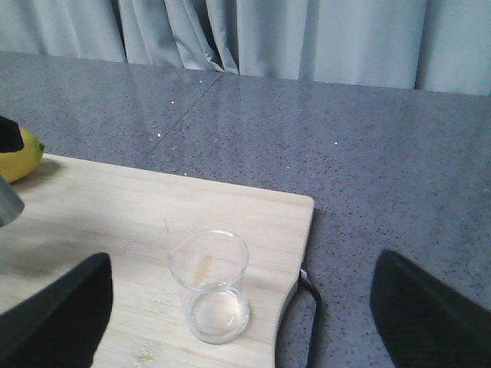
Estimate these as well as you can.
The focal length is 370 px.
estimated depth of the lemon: 369 millimeters
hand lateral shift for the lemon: left by 221 millimeters
